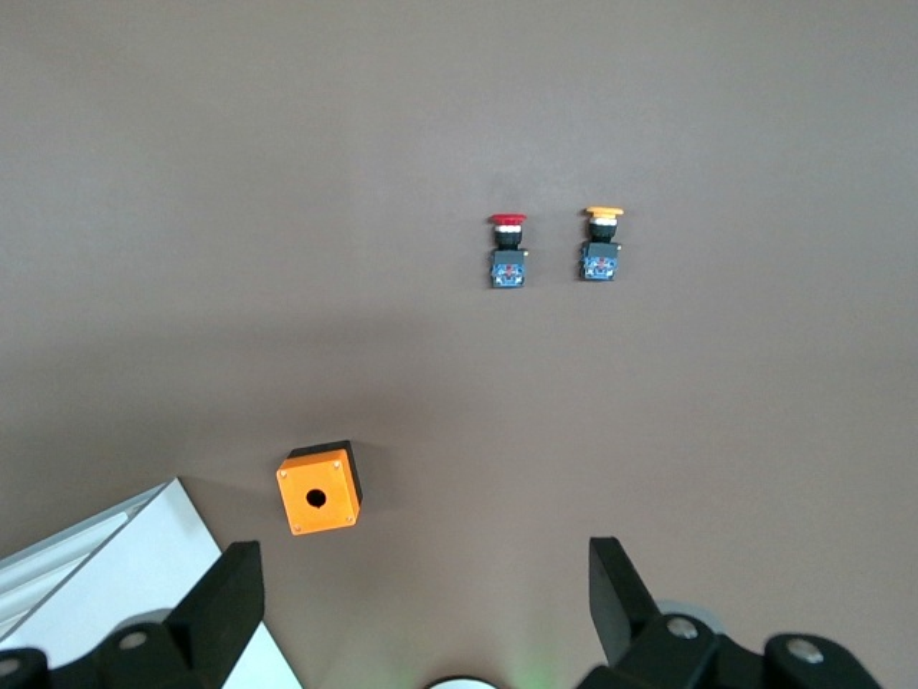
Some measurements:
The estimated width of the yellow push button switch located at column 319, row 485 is 8.4 cm.
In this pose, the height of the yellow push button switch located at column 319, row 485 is 6.4 cm.
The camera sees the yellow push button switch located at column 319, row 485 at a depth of 59.6 cm.
